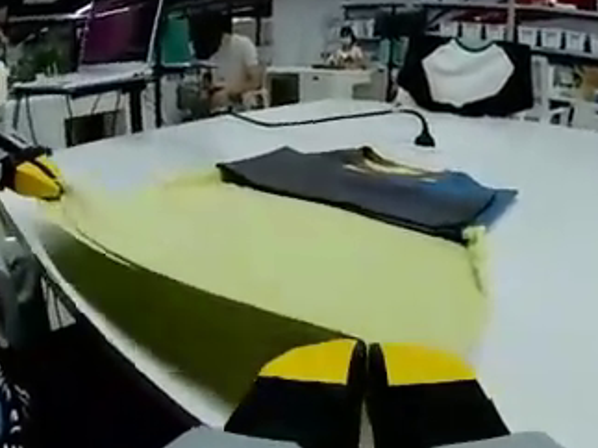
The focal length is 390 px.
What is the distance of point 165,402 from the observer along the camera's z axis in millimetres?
176

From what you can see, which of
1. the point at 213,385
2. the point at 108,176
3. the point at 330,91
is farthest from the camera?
the point at 330,91

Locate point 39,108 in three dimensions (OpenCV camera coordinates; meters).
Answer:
(-1.190, -0.448, 1.421)

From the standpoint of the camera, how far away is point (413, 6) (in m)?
4.755

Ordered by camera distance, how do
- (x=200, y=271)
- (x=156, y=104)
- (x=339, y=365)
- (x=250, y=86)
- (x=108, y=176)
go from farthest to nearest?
(x=250, y=86) > (x=156, y=104) > (x=108, y=176) > (x=200, y=271) > (x=339, y=365)

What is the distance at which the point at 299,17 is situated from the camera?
19.305 ft

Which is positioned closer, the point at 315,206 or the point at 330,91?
the point at 315,206

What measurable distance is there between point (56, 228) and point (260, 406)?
1.141ft

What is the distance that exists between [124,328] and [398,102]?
125.2 centimetres

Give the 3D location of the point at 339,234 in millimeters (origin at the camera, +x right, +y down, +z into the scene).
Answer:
(35, 9, 336)

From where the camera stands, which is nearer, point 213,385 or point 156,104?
point 213,385

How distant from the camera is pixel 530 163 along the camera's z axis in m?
0.549

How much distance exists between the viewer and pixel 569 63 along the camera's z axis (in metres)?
3.632

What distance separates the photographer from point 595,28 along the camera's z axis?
329.1 centimetres

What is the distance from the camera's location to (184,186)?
0.449m

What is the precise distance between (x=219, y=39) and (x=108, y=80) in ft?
6.341

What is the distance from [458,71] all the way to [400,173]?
88.8cm

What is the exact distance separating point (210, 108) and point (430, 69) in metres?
1.548

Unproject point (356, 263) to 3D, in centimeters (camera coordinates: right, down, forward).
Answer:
(4.2, 3.0, 28.9)

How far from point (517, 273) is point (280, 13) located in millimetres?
6855

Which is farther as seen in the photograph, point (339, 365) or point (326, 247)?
point (326, 247)

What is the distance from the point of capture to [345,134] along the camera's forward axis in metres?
0.740

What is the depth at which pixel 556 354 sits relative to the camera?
17.6 centimetres
